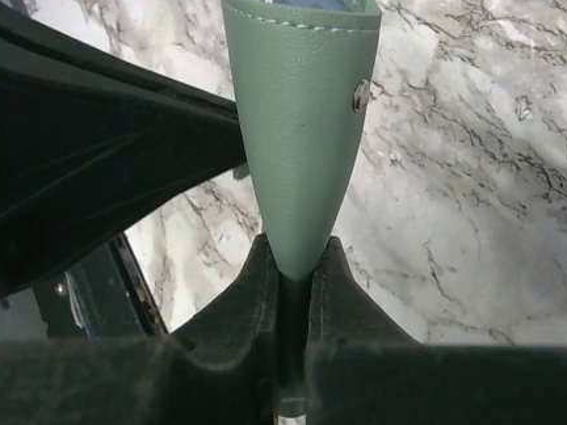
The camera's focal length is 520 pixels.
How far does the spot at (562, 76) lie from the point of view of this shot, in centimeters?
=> 21.2 cm
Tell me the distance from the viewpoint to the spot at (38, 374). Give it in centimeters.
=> 3.5 cm
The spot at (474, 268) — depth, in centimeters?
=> 23.5 cm
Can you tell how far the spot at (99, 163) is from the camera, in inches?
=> 5.5 in
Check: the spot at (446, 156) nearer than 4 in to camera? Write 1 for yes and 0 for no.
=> 0
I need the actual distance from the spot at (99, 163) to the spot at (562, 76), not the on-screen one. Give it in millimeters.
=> 191 mm
